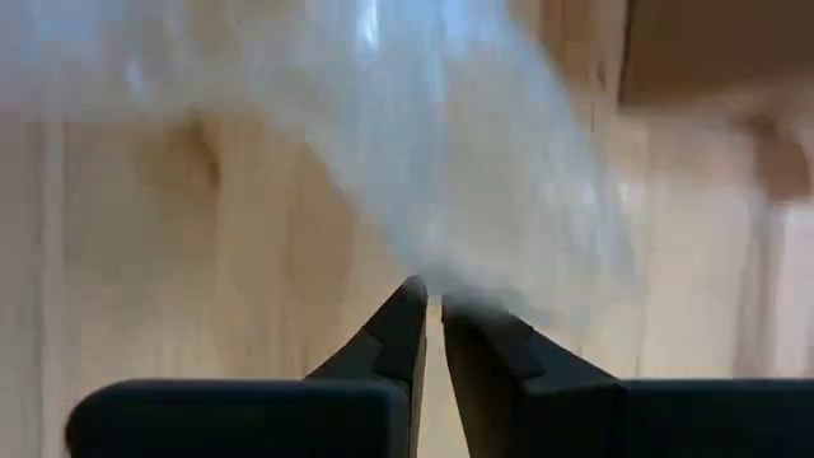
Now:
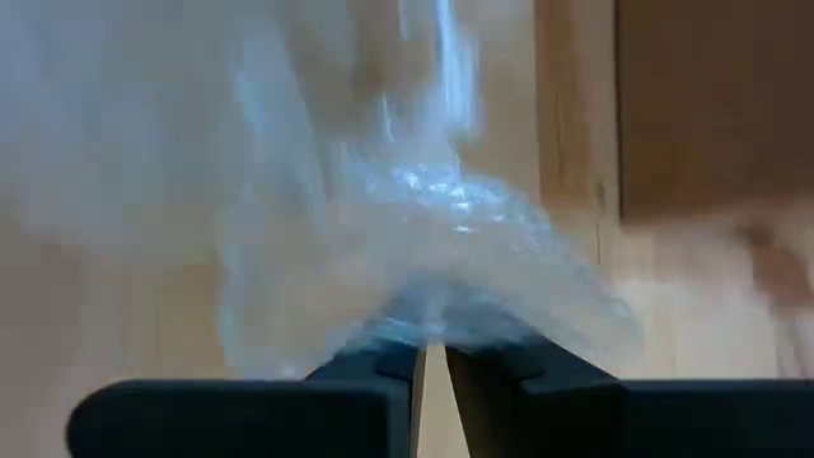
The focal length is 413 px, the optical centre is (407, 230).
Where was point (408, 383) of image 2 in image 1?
on the gripper
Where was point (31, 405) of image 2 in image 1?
out of view
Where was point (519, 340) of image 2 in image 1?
on the gripper
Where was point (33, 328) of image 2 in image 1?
out of view
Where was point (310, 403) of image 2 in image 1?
on the gripper
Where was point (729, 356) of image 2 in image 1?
[708, 251]
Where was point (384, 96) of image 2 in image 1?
out of view
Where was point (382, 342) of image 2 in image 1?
on the gripper
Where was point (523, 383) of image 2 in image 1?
on the gripper
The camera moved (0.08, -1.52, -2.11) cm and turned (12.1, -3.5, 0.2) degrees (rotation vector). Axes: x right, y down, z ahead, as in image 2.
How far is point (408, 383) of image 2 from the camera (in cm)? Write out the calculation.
In image 1: it moves with the camera, so can't triangulate
Depth: about 5.6 cm
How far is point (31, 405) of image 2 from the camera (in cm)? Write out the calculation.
In image 1: out of view, so can't triangulate
Depth: about 13.8 cm
